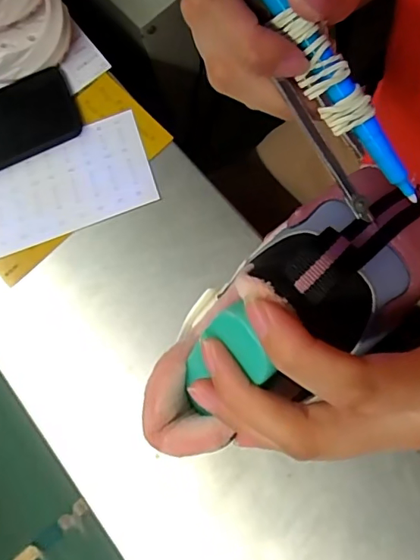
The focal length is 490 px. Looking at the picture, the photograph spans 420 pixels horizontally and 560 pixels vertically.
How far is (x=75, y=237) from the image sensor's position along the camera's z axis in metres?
0.437

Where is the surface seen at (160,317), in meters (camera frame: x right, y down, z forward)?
(-0.040, 0.026, 0.418)

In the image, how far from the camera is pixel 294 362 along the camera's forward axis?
6.07 inches

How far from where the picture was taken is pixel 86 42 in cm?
46.0

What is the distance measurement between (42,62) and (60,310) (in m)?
0.232

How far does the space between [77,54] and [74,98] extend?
0.045m

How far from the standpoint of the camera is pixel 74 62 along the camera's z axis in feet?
1.500

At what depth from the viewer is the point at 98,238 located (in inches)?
17.13

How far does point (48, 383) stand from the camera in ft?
1.414

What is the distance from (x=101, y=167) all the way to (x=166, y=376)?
272 millimetres

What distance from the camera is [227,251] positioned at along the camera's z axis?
0.419 meters

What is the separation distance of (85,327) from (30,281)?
0.209 feet

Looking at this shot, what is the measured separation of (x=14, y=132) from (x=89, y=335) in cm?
19.4

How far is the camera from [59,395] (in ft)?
1.409

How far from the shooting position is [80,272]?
16.95 inches

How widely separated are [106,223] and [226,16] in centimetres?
31.3

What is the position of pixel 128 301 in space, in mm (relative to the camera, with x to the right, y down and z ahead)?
(-66, 13, 422)

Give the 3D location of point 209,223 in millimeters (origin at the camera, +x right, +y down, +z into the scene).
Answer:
(0, -52, 423)
